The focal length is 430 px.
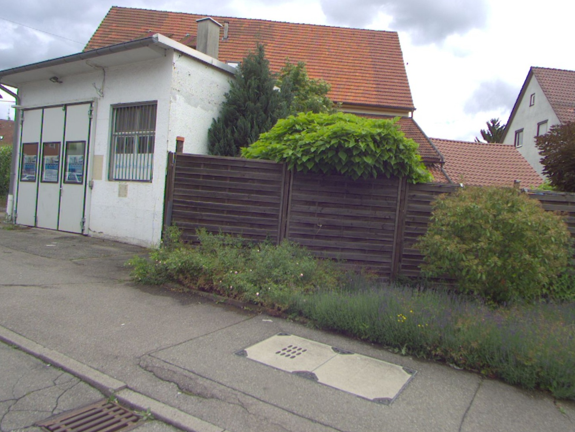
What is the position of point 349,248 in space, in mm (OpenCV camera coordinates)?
(1016, 505, 6899)

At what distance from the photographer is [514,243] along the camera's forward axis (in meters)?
5.18

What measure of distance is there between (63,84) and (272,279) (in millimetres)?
9427

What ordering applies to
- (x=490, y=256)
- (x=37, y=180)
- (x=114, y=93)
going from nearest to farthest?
(x=490, y=256) < (x=114, y=93) < (x=37, y=180)

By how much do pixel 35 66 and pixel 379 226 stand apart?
9940 millimetres

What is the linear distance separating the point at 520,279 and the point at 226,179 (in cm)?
453

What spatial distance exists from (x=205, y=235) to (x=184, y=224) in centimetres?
60

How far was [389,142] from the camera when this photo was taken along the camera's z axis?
6.39m

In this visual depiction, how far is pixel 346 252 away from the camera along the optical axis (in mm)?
6893

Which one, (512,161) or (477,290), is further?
(512,161)

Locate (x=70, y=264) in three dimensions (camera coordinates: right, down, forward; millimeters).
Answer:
(-3732, 807, 7667)

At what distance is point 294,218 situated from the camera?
6.87 m

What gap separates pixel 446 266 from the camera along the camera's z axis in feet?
18.4

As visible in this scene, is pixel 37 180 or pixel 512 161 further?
pixel 512 161

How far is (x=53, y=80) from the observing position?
38.8 ft

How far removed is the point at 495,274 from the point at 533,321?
1.39 meters

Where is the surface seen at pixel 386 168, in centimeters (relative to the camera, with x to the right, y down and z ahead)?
(157, -72, 668)

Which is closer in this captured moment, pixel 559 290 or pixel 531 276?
pixel 531 276

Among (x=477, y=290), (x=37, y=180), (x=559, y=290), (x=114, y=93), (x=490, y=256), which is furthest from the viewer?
(x=37, y=180)

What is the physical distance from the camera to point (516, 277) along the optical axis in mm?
5053

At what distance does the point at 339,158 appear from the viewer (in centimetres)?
639

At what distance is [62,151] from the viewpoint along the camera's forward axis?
11.7m

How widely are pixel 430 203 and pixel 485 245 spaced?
69.3 inches
